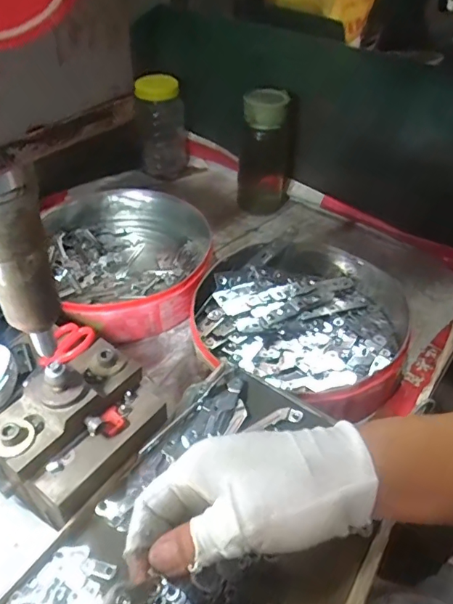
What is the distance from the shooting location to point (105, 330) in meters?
0.558

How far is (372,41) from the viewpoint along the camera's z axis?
1067 mm

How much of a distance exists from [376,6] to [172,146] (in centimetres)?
54.1

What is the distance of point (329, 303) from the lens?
614 mm

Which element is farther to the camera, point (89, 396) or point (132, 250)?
point (132, 250)

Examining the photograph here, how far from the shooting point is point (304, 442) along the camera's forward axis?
0.847ft

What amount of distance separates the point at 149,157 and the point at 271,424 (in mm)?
582

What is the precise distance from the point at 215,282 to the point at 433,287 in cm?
31.2

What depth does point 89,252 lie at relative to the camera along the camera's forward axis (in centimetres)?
67.8

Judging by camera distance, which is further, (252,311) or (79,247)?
(79,247)

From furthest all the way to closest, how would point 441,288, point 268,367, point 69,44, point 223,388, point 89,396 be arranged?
1. point 441,288
2. point 268,367
3. point 223,388
4. point 89,396
5. point 69,44

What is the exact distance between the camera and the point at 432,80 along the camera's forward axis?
21.85 inches

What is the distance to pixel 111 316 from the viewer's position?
0.548 meters

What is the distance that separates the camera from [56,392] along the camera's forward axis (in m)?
0.360

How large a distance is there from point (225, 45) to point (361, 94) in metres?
0.258

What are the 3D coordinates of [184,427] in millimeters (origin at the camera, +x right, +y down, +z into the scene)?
(-35, 107, 410)

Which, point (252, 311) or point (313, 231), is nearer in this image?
point (252, 311)

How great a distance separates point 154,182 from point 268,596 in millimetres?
674

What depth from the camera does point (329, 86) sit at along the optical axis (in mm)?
706

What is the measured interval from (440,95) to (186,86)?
49.7cm

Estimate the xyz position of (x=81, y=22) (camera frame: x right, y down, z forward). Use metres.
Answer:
(-0.056, -0.109, 0.189)

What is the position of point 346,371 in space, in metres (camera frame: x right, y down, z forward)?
(0.133, 0.076, 0.535)

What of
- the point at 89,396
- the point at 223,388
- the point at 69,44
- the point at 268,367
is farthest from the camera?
the point at 268,367
